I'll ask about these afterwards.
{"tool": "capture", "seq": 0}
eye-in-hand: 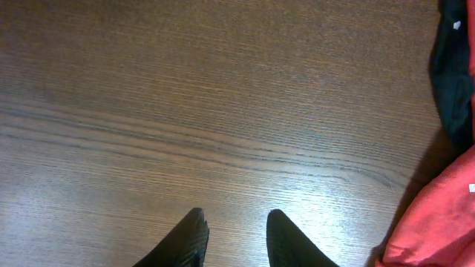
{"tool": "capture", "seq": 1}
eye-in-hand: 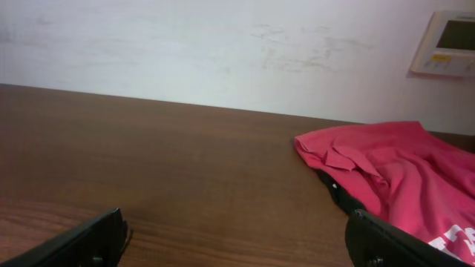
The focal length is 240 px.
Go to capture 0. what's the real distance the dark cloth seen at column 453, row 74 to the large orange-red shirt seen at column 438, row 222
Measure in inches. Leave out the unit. 5.2
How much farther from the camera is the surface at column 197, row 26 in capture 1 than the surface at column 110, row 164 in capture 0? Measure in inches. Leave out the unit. 12.8
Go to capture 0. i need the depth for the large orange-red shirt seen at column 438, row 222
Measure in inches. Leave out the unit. 8.7
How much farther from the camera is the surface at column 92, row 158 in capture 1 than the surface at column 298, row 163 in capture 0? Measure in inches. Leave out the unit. 7.2
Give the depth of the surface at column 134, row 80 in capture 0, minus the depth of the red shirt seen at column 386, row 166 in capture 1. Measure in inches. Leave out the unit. -7.0
